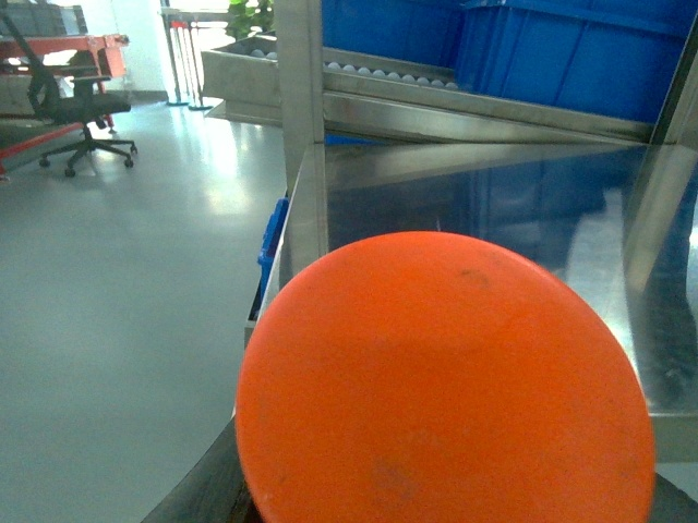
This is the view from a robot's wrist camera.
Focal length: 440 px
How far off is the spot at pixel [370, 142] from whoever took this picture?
29.2 inches.

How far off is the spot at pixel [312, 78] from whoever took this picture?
25.8 inches.

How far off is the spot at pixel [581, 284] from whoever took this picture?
13.7 inches.

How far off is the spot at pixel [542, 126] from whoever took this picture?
29.1 inches.

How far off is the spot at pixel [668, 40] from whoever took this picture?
28.3 inches.

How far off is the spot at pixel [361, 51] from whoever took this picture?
45.3 inches.

